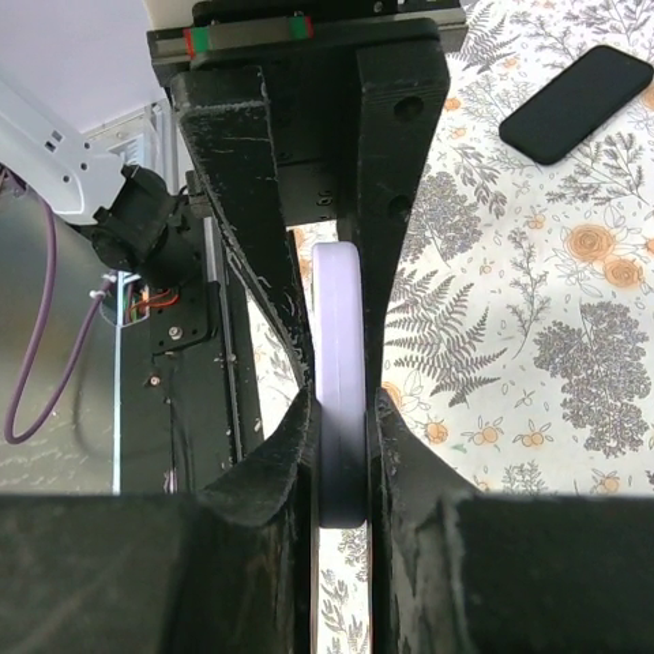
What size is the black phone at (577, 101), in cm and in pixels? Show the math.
Real size ≈ 15.3 cm
Opposite edges: (520, 150), (631, 56)
Apparent size = √((631 − 520)² + (150 − 56)²) = 145 px
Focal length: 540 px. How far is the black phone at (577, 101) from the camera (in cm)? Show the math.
Distance = focal length × real size / apparent size = 540 × 15.3 / 145 = 57.0 cm
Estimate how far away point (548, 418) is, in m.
0.429
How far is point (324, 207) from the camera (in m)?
0.206
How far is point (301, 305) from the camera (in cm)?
17.2
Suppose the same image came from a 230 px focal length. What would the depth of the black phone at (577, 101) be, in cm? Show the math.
Distance = focal length × real size / apparent size = 230 × 15.3 / 145 = 24.3 cm
